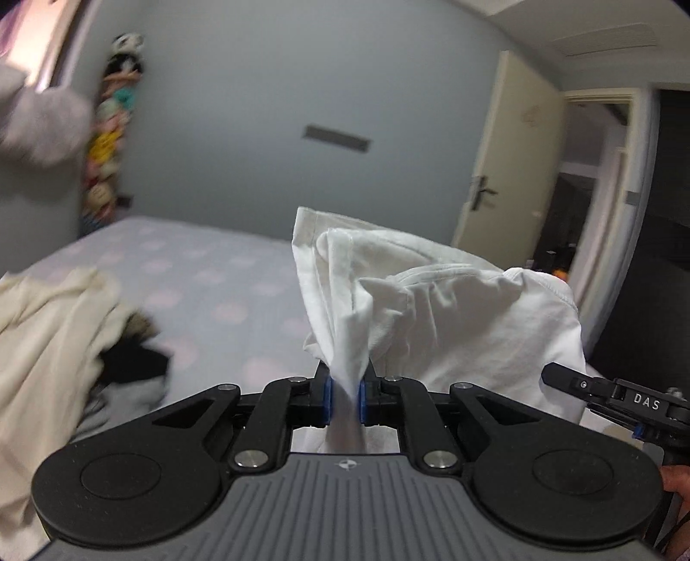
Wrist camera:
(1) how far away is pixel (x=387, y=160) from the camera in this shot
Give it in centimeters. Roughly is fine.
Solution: 191
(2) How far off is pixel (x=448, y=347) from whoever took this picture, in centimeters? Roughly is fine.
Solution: 19
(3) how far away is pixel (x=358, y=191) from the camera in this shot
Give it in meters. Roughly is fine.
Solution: 1.96
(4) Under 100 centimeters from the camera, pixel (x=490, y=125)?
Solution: no
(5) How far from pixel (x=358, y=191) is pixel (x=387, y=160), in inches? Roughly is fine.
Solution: 11
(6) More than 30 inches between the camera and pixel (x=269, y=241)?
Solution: yes
